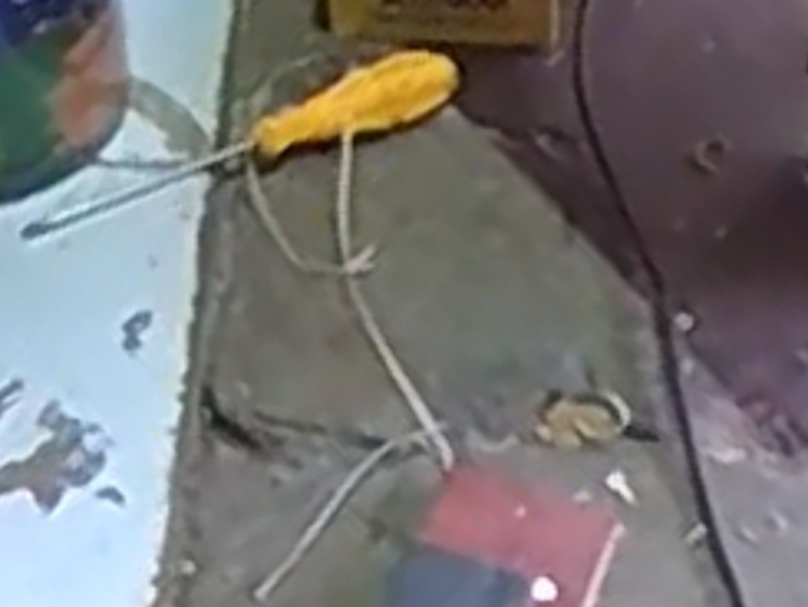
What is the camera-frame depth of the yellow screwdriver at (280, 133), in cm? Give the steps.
Edges: (20, 235), (458, 66)
Actual size parallel to the image plane ~ 22.5 cm
Apparent size = sqrt((458 - 20)**2 + (235 - 66)**2) = 469 px
Focal length ~ 2040 px
Distance = focal length * actual size / apparent size = 2040 * 22.5 / 469 = 97.9 cm
